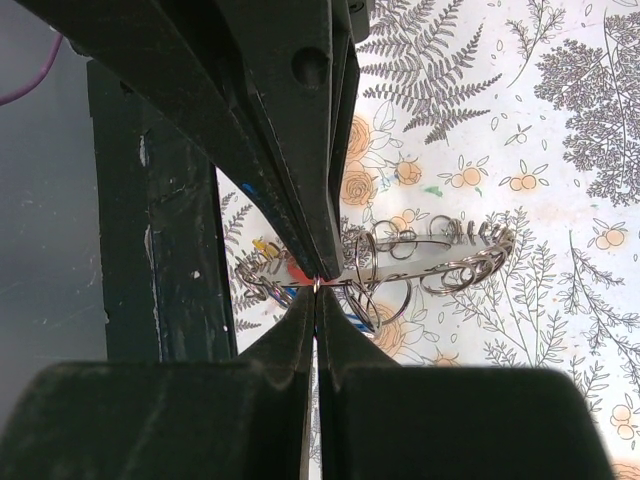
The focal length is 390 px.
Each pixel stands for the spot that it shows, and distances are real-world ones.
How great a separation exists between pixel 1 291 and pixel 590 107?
0.534 meters

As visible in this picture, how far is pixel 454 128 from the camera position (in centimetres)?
28.2

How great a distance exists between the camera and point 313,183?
0.107 meters

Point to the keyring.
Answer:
(400, 262)

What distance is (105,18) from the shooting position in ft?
0.224

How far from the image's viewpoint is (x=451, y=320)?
0.264 meters

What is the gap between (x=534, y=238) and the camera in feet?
0.842

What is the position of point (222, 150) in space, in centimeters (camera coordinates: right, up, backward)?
(-2.5, 2.4, -9.8)

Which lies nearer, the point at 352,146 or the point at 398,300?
the point at 398,300

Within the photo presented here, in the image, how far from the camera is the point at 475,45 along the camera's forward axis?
28.7 cm

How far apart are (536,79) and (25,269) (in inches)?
18.79

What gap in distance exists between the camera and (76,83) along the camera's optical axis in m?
0.401

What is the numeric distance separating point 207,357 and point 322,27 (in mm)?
287

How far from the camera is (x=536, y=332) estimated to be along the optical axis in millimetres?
248

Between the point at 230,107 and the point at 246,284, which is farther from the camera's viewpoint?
the point at 246,284

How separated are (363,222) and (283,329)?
200 mm

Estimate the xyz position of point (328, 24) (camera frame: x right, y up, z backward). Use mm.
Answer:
(2, 42, -75)

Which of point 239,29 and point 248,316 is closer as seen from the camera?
point 239,29
